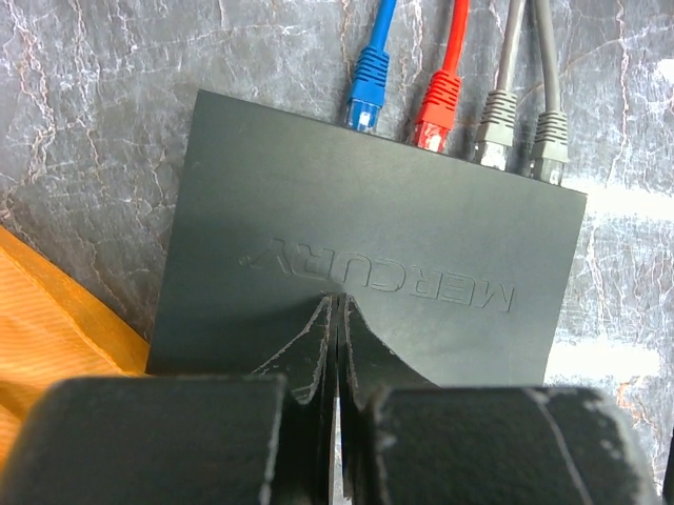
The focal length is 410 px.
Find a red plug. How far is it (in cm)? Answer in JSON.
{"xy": [436, 115], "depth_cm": 16.3}
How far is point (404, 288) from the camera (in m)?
0.159
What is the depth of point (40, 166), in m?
0.151
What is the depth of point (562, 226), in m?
0.170
